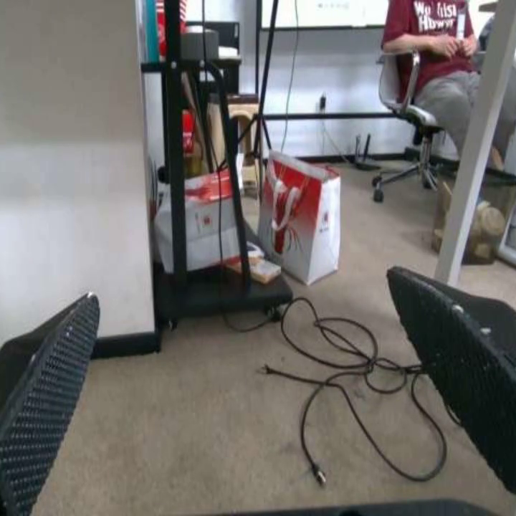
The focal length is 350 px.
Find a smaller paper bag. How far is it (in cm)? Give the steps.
Position in the image: (302, 216)
Edge pixels: (258, 215), (339, 221)
Size in pixels = √((339 - 258)² + (221 - 215)²) = 81 px
Actual size ≈ 31.2 cm
Distance = focal length · actual size / size in pixels = 350 · 31.2 / 81 = 134.8 cm
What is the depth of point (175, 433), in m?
0.735
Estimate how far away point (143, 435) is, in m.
0.732
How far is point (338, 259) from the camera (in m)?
1.448
